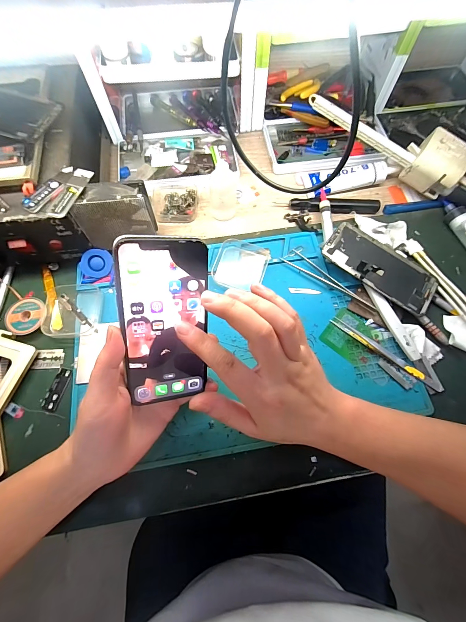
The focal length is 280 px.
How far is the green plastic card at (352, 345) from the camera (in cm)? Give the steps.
Edges: (334, 315), (389, 351)
Actual span across the view ~ 7.7 cm
Span in the image = sqrt((389 - 334)**2 + (351 - 315)**2) = 66 px
Distance from the camera = focal length * actual span / span in the image = 280 * 7.7 / 66 = 32.7 cm
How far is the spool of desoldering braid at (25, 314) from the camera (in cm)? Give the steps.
Edges: (4, 316), (44, 316)
Actual span across the view ~ 4.8 cm
Span in the image = 44 - 4 = 40 px
Distance from the camera = focal length * actual span / span in the image = 280 * 4.8 / 40 = 33.6 cm
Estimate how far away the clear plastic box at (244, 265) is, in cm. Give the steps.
Edges: (215, 257), (263, 275)
Actual span across the view ~ 6.5 cm
Span in the image = sqrt((263 - 215)**2 + (275 - 257)**2) = 51 px
Distance from the camera = focal length * actual span / span in the image = 280 * 6.5 / 51 = 35.7 cm
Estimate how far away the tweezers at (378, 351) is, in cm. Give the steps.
Edges: (332, 319), (425, 380)
Actual span across the view ~ 12.8 cm
Span in the image = sqrt((425 - 332)**2 + (380 - 319)**2) = 111 px
Distance from the camera = focal length * actual span / span in the image = 280 * 12.8 / 111 = 32.3 cm
